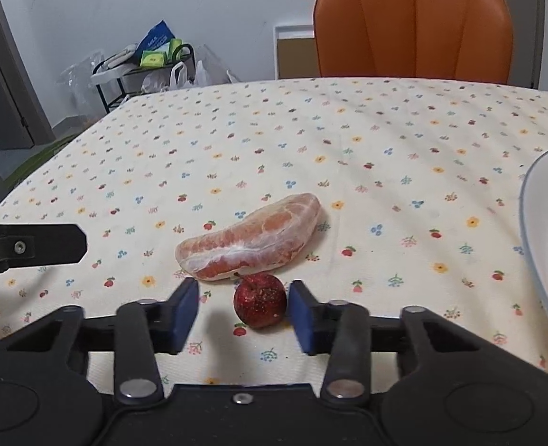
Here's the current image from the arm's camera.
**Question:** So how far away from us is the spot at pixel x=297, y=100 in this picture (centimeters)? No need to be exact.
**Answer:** 36 cm

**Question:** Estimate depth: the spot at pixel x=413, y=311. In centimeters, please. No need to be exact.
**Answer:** 9 cm

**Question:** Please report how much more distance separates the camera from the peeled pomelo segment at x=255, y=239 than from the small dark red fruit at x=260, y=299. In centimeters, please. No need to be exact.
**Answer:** 3 cm

